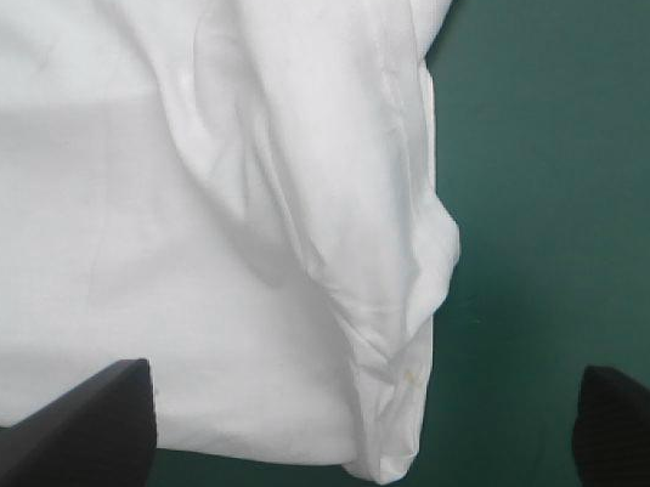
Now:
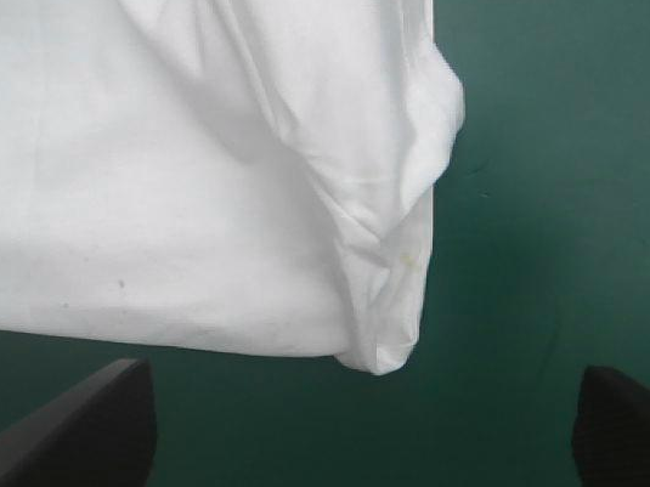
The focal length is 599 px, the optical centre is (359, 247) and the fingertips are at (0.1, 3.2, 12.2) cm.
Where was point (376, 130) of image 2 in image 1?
[387, 268]
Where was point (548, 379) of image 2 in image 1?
out of view
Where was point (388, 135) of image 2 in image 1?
[397, 271]
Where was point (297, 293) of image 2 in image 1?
[312, 405]
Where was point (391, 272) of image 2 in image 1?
[396, 389]
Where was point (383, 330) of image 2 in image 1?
[387, 442]
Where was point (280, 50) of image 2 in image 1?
[313, 205]
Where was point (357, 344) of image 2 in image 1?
[364, 455]
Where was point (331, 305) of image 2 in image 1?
[341, 417]
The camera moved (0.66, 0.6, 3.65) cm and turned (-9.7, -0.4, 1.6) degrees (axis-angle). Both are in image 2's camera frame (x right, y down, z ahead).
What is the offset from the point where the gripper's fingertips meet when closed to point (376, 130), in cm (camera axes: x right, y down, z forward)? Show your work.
Match in image 1: (387, 268)
Lens distortion: small
With the camera's turn undone = (387, 268) rotated by (9.7, 0.4, -1.6) degrees = (391, 165)
Disparity in y = 165 - 130 = 35 px
Pixels from centre = 165 - 247 = -82 px
Depth = (focal length × move down - pixels from centre × move ahead) / disparity = (599 × 0.6 - (-82) × 3.65) / 35 = (359.4 - (-299.3)) / 35 = 658.7 / 35 = 18.8 cm
Right of the camera = (x - centre x) × depth / focal length = (376 - 359) × 18.8 / 599 = 0.5 cm
Down from the camera = (y - centre y) × depth / focal length = (130 - 247) × 18.8 / 599 = -3.7 cm
From the fingertips = (right, down, depth) - fingertips = (0.5, -3.7, 18.8) - (0.1, 3.2, 12.2) = (0.4, -6.9, 6.6) cm
If I closed now, would that point be between the fingertips? no
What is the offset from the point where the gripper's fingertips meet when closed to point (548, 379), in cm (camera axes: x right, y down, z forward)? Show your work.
Match in image 1: out of view, so can't triangulate
Depth ≈ 23.2 cm
Right of the camera = (x - centre x) × depth / focal length = (548 - 359) × 23.2 / 599 = 7.3 cm
Down from the camera = (y - centre y) × depth / focal length = (379 - 247) × 23.2 / 599 = 5.1 cm
From the fingertips = (right, down, depth) - fingertips = (7.3, 5.1, 23.2) - (0.1, 3.2, 12.2) = (7.2, 1.9, 11.0) cm
If I closed now, would that point be between the fingertips? no
